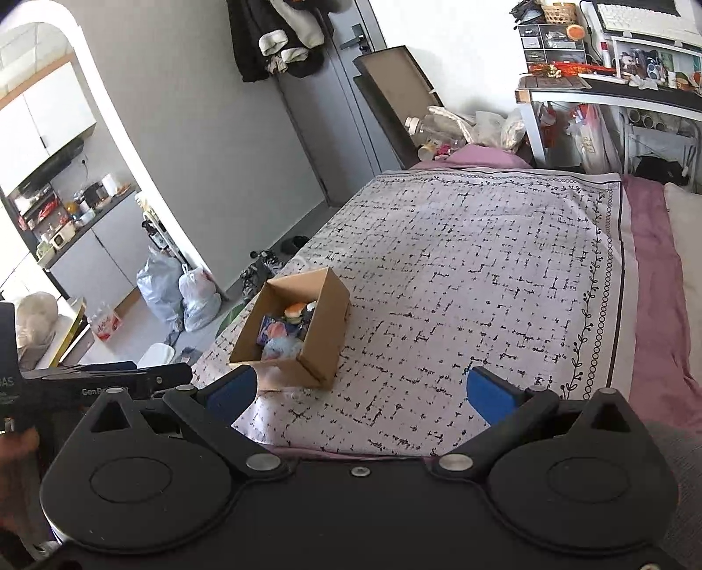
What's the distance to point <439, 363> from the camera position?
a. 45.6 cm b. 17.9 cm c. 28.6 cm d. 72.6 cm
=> a. 45.6 cm
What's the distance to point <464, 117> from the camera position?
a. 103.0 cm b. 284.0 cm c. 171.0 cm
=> a. 103.0 cm
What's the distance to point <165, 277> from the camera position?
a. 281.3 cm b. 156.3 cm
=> b. 156.3 cm
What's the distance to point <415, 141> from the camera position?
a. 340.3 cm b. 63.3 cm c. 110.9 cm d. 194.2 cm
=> c. 110.9 cm
